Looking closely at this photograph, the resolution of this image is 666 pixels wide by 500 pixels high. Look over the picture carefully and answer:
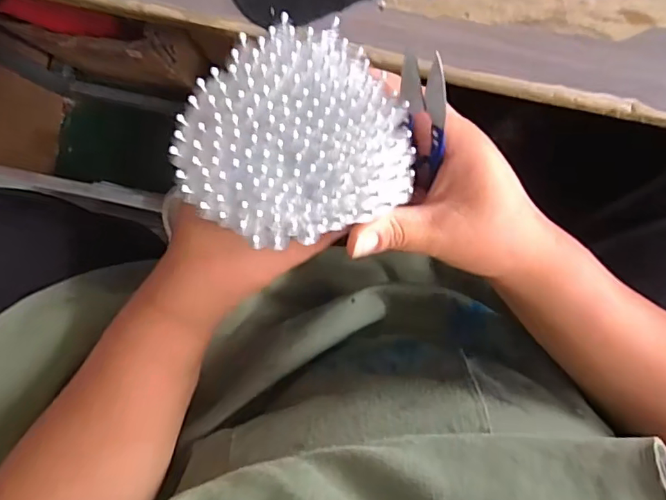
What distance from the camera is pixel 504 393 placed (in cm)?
30.7

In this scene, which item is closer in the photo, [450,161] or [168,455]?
[450,161]

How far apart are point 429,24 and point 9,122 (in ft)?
2.86

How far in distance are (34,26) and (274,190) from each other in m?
0.62

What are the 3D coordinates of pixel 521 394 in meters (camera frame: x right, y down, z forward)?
(0.113, 0.084, 0.308)

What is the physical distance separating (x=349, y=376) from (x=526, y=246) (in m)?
0.15

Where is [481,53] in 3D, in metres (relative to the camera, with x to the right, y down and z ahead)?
(0.090, -0.118, 0.291)

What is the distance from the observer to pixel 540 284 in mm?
267

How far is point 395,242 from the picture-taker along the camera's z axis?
251 millimetres

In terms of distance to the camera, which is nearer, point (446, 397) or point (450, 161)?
point (450, 161)

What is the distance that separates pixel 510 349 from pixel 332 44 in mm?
240

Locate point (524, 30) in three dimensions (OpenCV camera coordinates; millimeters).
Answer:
(117, -133, 290)

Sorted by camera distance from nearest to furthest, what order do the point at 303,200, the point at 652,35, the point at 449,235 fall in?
the point at 303,200 → the point at 449,235 → the point at 652,35

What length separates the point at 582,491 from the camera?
181mm

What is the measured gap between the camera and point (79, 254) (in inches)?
14.26

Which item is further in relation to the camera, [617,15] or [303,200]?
[617,15]

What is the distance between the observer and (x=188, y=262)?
0.959ft

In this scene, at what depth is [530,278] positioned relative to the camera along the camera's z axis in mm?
265

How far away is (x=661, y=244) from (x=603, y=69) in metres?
0.20

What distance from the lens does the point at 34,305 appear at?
32.8 cm

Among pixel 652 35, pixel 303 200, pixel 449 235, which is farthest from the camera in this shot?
pixel 652 35

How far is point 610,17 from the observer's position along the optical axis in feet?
0.94

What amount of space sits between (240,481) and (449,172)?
16.9 cm
